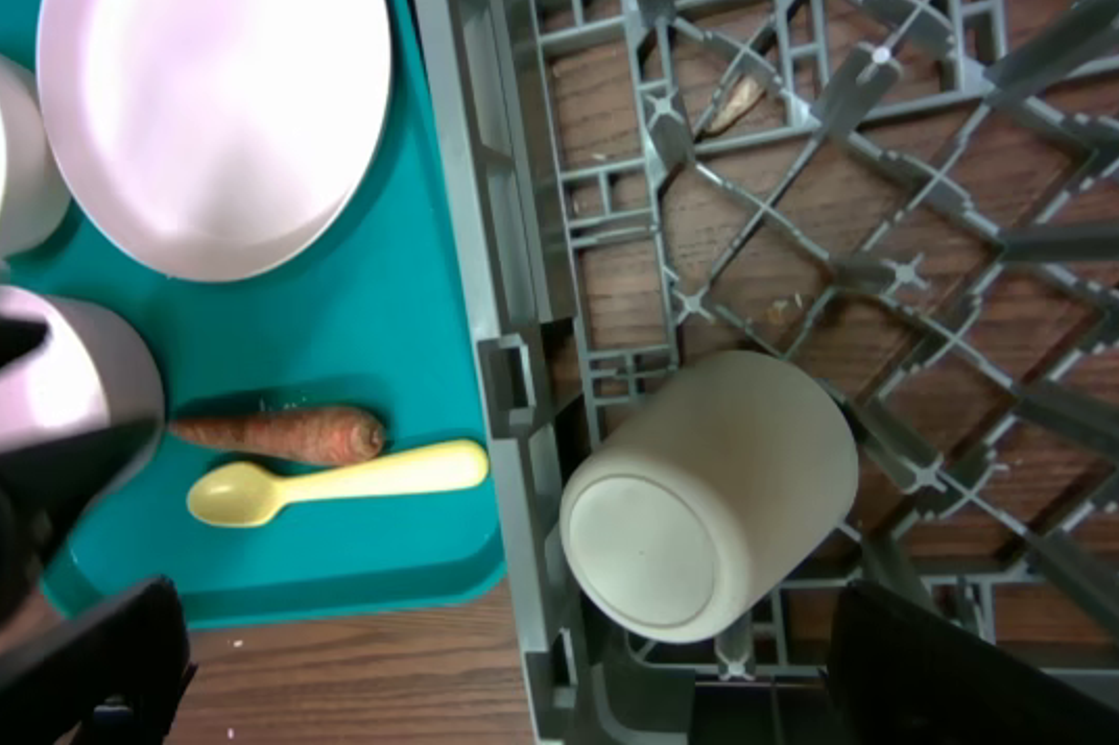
Q: Compute the depth of the orange-brown stick in camera coordinates. Use m. Round it.
A: Looks like 0.30 metres.
Q: How much distance separates the camera from the pale yellow spoon in m? Round it.
A: It's 0.33 metres away.
Q: which of the white-pinkish plate and the white cup at (708, 495) does the camera see from farther away
A: The white-pinkish plate, by depth.
Q: Would you mind estimating how wide the white cup at (708, 495) is in m? Round it.
A: Somewhere near 0.06 metres.
